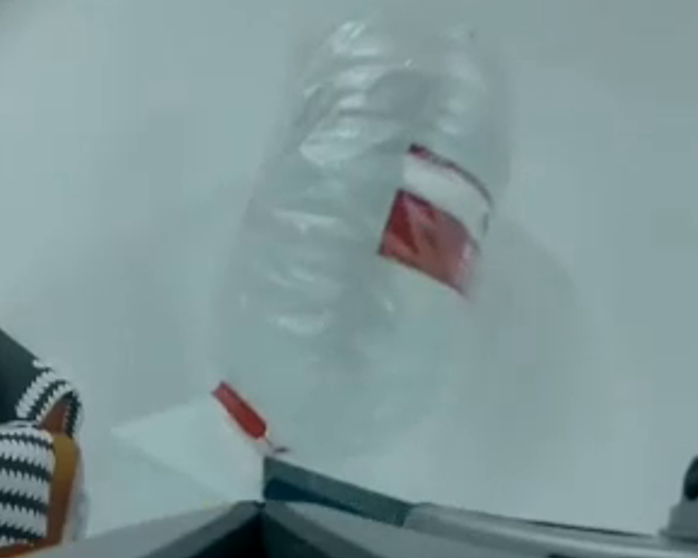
For the spot at x=208, y=496 and the spot at x=177, y=102, which is farther from the camera?

The spot at x=177, y=102

Which one is closer to the lens, the spot at x=361, y=83 or the spot at x=510, y=30, in this image?

The spot at x=361, y=83

is the spot at x=208, y=460 closer than 20 cm to the camera

No

Which is farther from the spot the photo was taken from, the spot at x=549, y=317 or the spot at x=390, y=259?

The spot at x=549, y=317

Distance, the spot at x=390, y=259 to the spot at x=361, y=83? Round it.

~16 cm

